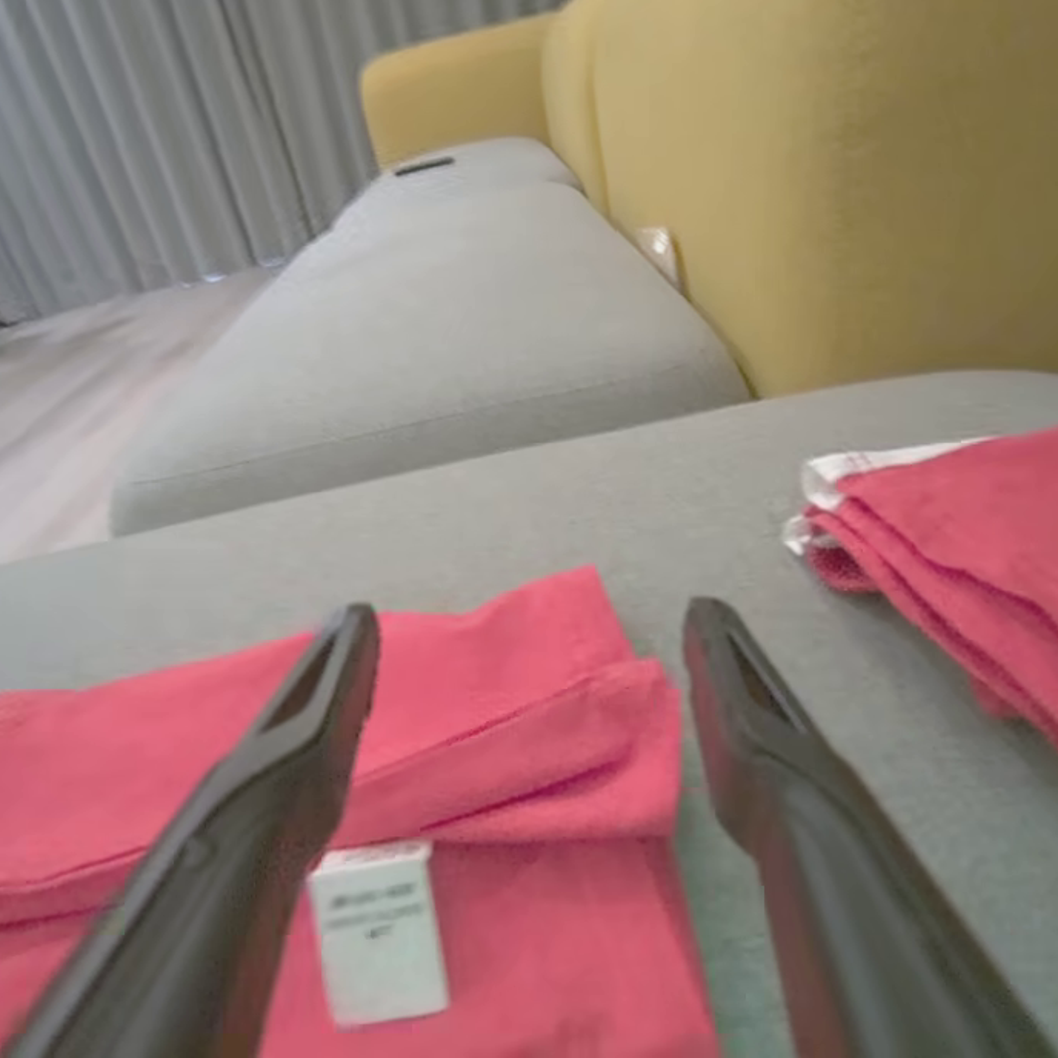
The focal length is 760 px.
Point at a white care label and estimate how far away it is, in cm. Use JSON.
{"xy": [385, 975], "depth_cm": 16.6}
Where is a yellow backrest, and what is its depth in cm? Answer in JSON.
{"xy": [931, 140], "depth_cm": 44.5}
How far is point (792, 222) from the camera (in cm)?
52.2
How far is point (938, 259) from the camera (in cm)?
48.2
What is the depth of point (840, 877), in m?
0.07
